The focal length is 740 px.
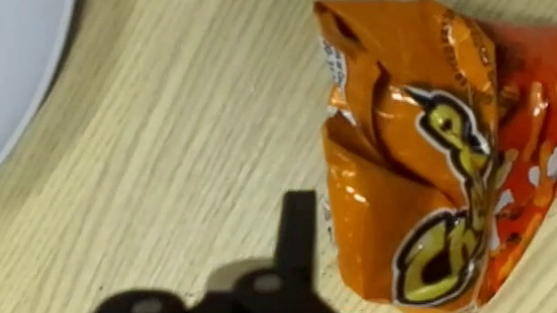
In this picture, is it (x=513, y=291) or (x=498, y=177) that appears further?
(x=513, y=291)

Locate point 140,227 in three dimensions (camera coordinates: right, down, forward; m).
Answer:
(-0.048, 0.025, 0.263)

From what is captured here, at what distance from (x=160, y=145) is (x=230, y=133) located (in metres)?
0.024

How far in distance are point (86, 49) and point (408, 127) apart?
116 millimetres

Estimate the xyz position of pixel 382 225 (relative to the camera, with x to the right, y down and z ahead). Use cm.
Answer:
(2.7, 1.8, 19.1)

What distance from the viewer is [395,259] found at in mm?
193

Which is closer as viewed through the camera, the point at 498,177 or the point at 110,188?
the point at 498,177

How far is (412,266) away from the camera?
192 millimetres

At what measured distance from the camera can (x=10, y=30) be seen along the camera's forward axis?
0.772 ft

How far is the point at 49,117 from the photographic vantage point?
0.827 ft

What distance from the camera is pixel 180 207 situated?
25.9cm

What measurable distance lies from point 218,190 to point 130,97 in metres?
0.043

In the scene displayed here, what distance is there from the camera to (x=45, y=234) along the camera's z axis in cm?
26.6

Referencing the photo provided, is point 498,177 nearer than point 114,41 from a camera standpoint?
Yes

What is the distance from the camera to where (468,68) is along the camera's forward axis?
18.0cm

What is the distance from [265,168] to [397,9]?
9.0 centimetres

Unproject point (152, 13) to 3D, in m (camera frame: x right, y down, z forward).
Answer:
(-0.040, -0.045, 0.237)

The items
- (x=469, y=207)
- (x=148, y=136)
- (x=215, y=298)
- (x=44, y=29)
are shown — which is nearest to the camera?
(x=215, y=298)

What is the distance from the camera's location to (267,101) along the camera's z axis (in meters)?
0.244

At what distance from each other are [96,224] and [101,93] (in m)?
0.048

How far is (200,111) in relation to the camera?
247mm

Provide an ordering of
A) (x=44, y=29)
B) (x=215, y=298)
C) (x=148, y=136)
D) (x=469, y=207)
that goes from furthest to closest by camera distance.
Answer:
(x=148, y=136) > (x=44, y=29) > (x=469, y=207) > (x=215, y=298)

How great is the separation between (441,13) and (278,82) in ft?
0.236
